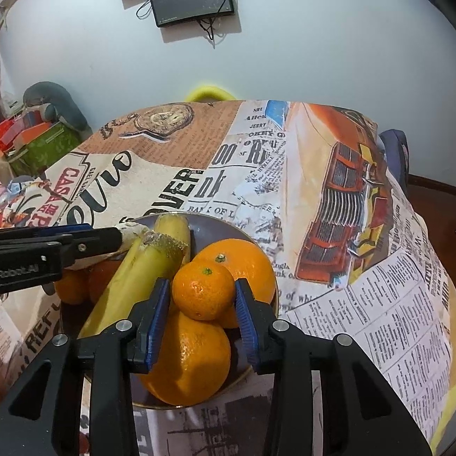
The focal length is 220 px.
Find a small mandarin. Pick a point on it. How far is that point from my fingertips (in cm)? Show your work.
Where the fingertips would meet: pixel (201, 292), depth ≈ 12.9 cm
Small mandarin: pixel (202, 290), depth ≈ 10.6 cm
Forward = object depth - fingertip depth = 10.6 - 12.9 = -2.3 cm
Right of the fingertips ≈ 0.0 cm
Down from the fingertips ≈ -0.7 cm
Total distance = √(forward² + right² + down²) = √((-2.3)² + 0.0² + (-0.7)²) = 2.4 cm
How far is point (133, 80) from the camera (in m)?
1.01
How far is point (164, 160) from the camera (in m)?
0.35
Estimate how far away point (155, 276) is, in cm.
12.3
